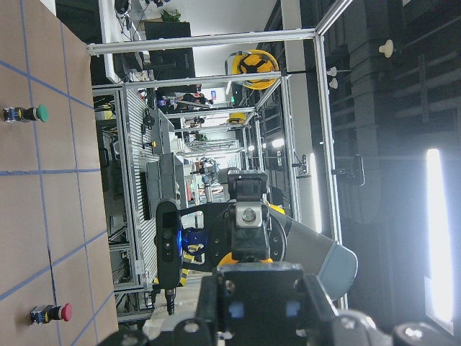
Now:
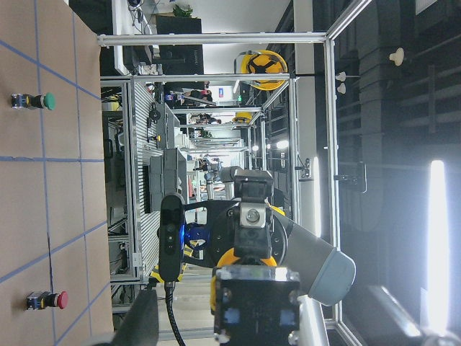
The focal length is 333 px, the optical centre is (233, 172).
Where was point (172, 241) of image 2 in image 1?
moved
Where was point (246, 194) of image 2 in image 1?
moved
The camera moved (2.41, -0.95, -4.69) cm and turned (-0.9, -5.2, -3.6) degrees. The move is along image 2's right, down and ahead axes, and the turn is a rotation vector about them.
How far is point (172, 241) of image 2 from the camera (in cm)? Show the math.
Same point in image 1: it moved, so can't triangulate
Depth by eye ≈ 33.7 cm
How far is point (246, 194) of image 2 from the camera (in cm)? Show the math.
Same point in image 1: it moved, so can't triangulate
Depth by eye ≈ 29.8 cm
